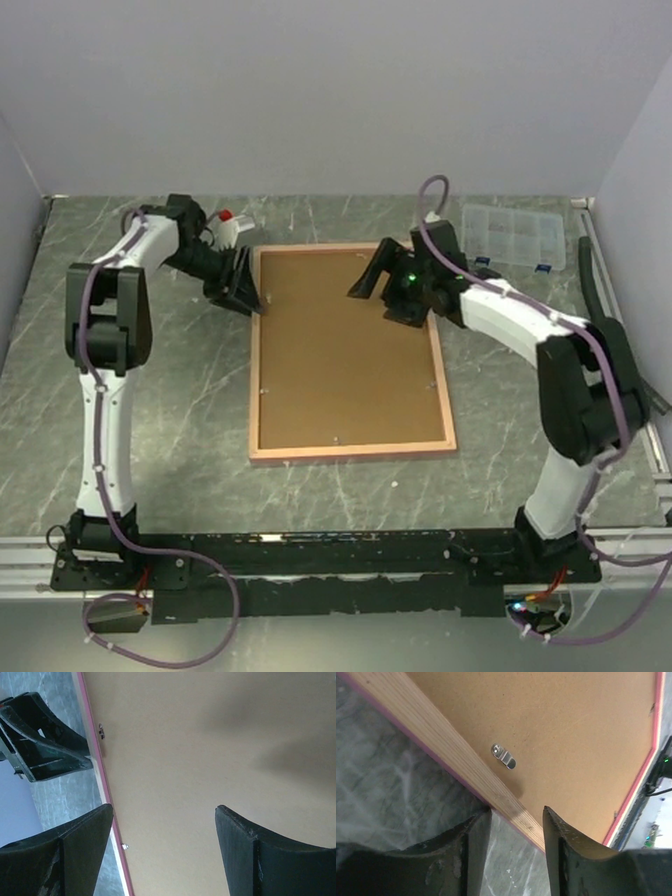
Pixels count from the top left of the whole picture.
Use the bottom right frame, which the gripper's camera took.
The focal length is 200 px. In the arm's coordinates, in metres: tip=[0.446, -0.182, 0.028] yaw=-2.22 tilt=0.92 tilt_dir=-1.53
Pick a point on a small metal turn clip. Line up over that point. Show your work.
Small metal turn clip: pixel (504, 756)
Spot straight below the gripper: (510, 806)
Gap right in the image ≈ 0.000 m
Gap up in the image ≈ 0.038 m
Image right, in the arm's axes = (cos(yaw), sin(yaw)) = (cos(-2.22), sin(-2.22)) = (-0.605, -0.797)
Image up, in the arm's axes = (-sin(yaw), cos(yaw)) = (0.797, -0.605)
Move = gap right × image right + gap up × image up = 0.000 × (-0.605, -0.797) + 0.038 × (0.797, -0.605) = (0.030, -0.023) m
Target = tip + move = (0.446, -0.182) + (0.030, -0.023) = (0.476, -0.205) m
Distance to move = √(0.030² + (-0.023)²) = 0.038 m
Already lined up (within 0.02 m)? 0.038 ≥ 0.02, so no
